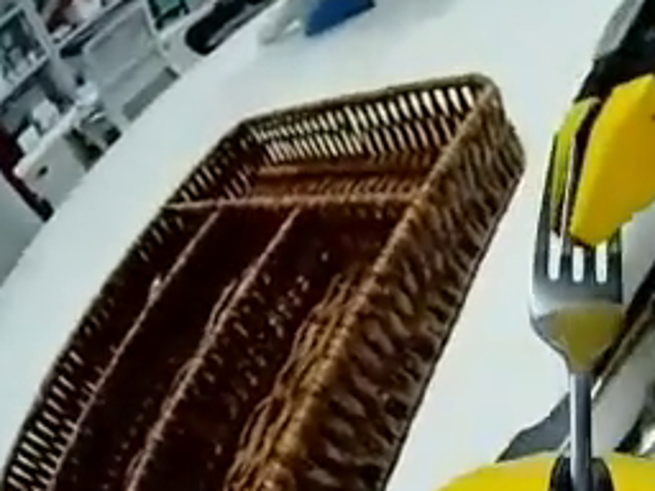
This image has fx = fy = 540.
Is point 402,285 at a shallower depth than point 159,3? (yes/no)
yes
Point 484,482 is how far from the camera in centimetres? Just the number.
9.1
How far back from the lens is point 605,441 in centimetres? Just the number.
15.4
